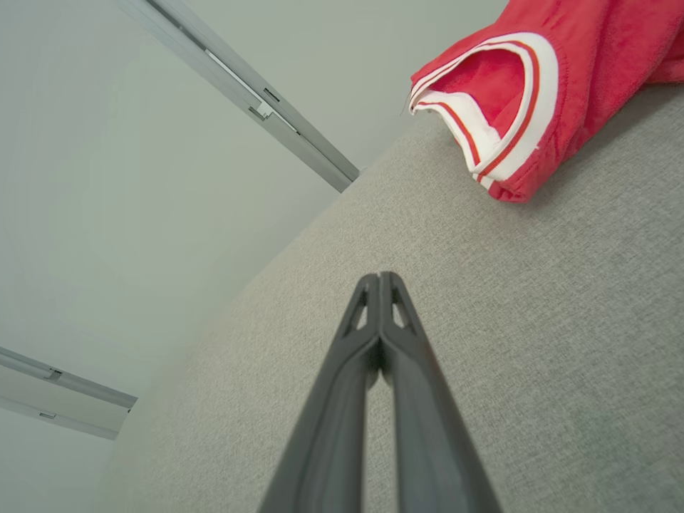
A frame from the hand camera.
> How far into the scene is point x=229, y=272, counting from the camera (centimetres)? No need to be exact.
In camera coordinates, point x=229, y=272 has a depth of 89 cm.
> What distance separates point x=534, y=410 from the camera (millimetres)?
The z-distance from the camera to point x=534, y=410 is 152 mm.
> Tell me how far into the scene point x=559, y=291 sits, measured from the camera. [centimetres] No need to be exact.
Point x=559, y=291 has a depth from the camera of 17 cm.
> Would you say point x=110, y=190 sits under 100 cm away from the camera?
Yes.
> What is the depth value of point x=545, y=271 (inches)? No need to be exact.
The depth of point x=545, y=271 is 7 in.
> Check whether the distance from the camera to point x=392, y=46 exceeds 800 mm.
No.
